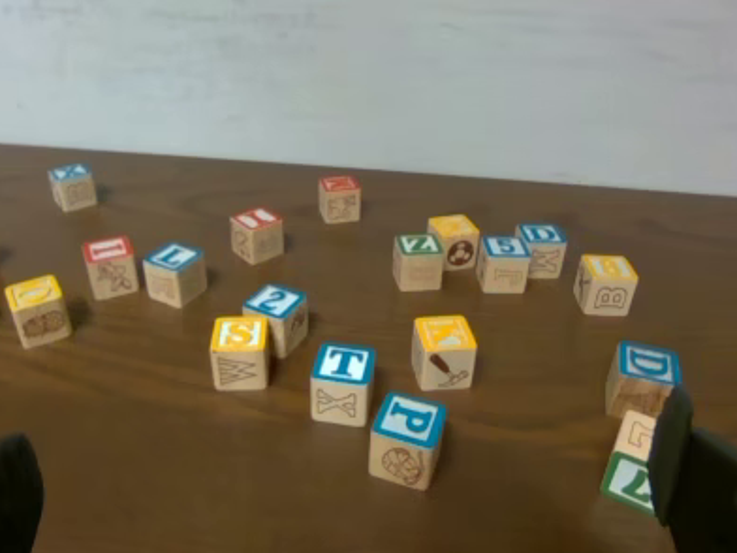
- Suppose one were moved onto the camera's line of sight to the other, both keeping their distances. Which of the green-bordered cube at x=416, y=247 or the block at x=408, y=426 would do the blocking? Return JSON.
- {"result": "the block"}
- The arm nudges the block at x=408, y=426 directly toward the paler cube at x=279, y=303. In which image direction does the block at x=408, y=426 move, right or left? Return JSON.
- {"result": "left"}
- Viewed upside down, would the green-bordered cube at x=416, y=247 look higher in the photo than the block at x=408, y=426? Return JSON.
- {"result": "no"}
- From the camera's view, can you rule out the paler cube at x=279, y=303 being to the left of the block at x=408, y=426? Return JSON.
- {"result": "no"}
- Would the green-bordered cube at x=416, y=247 need a longer hook than the block at x=408, y=426 to pull it in to the camera? Return JSON.
- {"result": "yes"}
